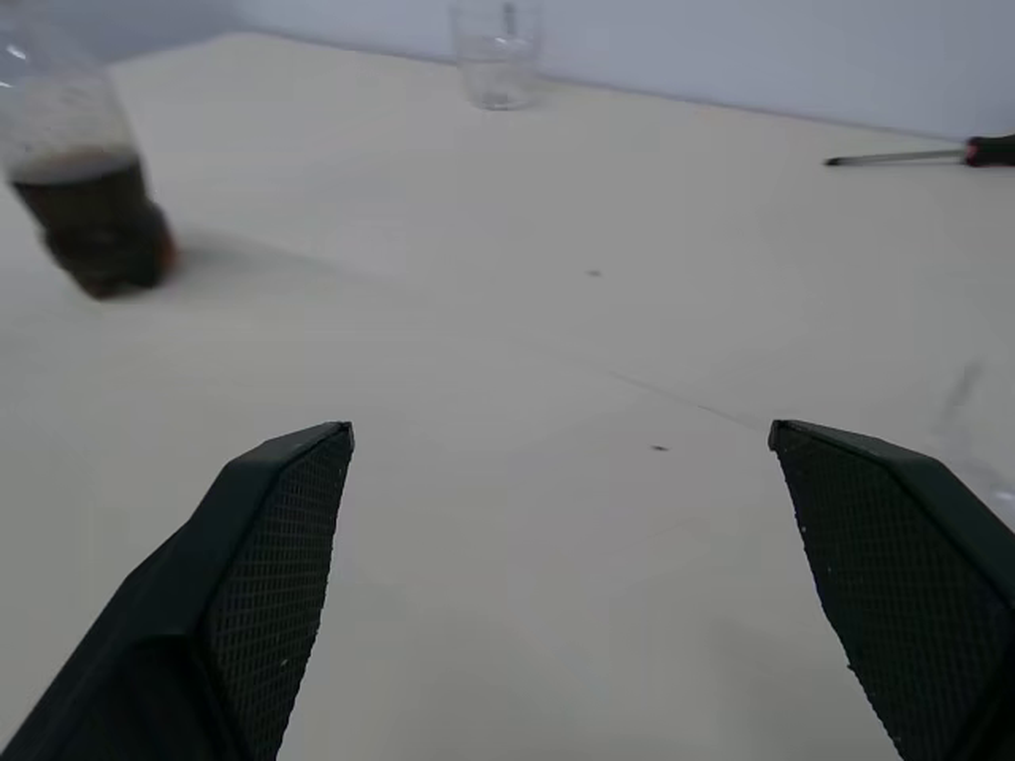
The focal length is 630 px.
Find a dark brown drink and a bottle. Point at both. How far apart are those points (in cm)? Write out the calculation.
Dark brown drink: at (107, 237), depth ~ 32.0 cm
Bottle: at (72, 165), depth ~ 30.1 cm
Gap across the image ~ 3.1 cm
Depth gap = 32.0 - 30.1 = 1.9 cm
Straight-line distance = sqrt(gap across the image**2 + depth gap**2) = sqrt(3.1**2 + 1.9**2) = 3.6 cm
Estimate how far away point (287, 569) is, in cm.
7.3
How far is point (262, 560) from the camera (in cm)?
6.7
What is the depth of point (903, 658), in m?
0.07
